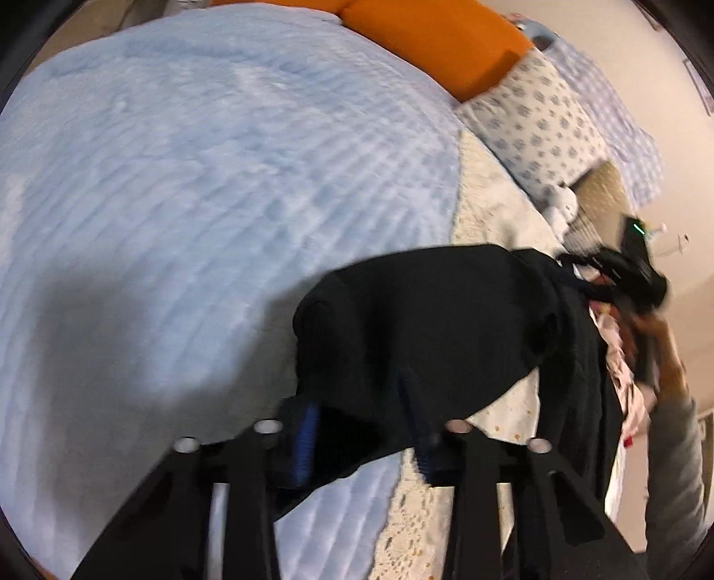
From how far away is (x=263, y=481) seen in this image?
0.174ft

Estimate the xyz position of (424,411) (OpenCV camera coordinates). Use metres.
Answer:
(0.022, 0.036, 0.084)

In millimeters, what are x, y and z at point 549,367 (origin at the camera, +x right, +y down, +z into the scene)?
(263, 88, 303)

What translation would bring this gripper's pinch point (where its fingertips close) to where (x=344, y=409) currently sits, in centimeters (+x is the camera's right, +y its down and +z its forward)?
(-0.7, 2.1, 0.7)

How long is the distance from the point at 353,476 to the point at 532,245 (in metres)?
0.525

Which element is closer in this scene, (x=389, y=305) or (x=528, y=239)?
(x=389, y=305)

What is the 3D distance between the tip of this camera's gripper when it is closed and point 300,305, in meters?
0.048

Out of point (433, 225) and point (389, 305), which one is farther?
point (433, 225)

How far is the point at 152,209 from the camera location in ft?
0.374

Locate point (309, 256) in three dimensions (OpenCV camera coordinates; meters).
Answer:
(-0.030, -0.030, 0.166)

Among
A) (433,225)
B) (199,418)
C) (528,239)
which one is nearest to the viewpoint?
(199,418)

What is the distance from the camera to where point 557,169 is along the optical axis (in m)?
0.584

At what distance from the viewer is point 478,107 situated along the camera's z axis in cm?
56.4

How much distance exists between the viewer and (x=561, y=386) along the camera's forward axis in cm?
28.4

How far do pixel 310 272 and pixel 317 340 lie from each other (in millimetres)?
43

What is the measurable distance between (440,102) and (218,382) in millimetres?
767

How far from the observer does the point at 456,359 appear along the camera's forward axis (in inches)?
8.24

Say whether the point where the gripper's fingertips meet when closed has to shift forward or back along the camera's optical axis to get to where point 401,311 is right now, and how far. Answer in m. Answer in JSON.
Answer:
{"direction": "forward", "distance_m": 0.053}

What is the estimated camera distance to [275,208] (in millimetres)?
163

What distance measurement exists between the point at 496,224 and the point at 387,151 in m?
0.211

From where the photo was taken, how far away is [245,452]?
2.48 inches

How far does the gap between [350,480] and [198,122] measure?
0.887 ft

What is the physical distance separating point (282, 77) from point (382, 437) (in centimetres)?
35.6

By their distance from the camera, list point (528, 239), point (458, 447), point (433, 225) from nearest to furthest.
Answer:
point (458, 447)
point (433, 225)
point (528, 239)

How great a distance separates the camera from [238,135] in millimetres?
164

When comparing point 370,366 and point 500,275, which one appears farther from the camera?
point 500,275

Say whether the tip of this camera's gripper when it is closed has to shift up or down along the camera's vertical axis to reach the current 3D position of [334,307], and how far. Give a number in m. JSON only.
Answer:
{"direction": "up", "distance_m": 0.033}
